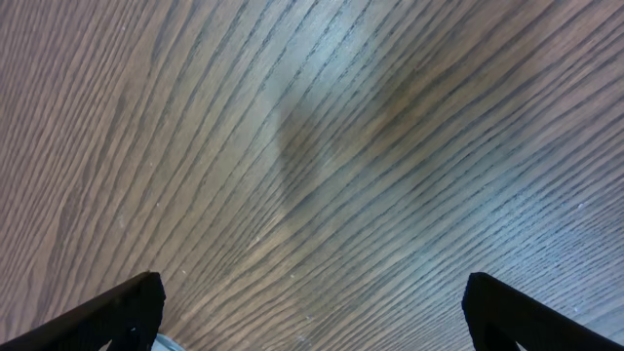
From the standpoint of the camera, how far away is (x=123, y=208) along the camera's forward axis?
0.22 metres

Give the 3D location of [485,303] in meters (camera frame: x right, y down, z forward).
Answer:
(0.047, 0.034, 0.083)

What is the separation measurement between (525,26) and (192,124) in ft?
0.57

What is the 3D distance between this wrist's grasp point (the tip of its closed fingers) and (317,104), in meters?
0.10

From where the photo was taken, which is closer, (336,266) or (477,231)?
(477,231)

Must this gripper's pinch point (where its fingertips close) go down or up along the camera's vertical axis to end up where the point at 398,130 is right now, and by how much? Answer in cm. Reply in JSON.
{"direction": "up", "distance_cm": 5.8}

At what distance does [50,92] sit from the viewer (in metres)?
0.20

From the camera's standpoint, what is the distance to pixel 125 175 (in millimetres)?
209

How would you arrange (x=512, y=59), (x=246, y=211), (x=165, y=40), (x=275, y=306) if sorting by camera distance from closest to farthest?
(x=512, y=59) < (x=165, y=40) < (x=246, y=211) < (x=275, y=306)

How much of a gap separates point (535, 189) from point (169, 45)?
208mm

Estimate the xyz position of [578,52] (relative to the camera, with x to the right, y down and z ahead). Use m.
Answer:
(0.117, -0.053, 0.136)

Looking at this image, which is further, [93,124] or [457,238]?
[93,124]

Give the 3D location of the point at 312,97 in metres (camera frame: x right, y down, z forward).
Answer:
(0.002, -0.041, 0.166)

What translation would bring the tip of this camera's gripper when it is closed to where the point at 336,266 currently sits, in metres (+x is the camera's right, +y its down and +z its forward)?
(0.018, 0.023, 0.104)

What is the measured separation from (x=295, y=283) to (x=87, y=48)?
19.2cm

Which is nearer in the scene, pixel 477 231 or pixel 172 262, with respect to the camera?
pixel 477 231

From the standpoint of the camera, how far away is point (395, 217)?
0.18 meters

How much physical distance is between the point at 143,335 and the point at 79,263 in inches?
8.43

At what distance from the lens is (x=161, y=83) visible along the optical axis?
0.18m

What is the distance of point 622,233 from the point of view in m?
0.16

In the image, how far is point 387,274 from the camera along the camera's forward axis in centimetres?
19.4

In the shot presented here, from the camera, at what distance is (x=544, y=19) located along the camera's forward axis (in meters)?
0.14

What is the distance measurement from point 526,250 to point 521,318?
0.12 metres

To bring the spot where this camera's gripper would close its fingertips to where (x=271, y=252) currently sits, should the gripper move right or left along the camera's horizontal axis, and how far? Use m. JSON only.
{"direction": "left", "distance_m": 0.024}

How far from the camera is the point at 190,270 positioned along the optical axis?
0.742ft

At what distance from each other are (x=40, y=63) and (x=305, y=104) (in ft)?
0.55

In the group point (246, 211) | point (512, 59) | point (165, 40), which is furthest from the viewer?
point (246, 211)
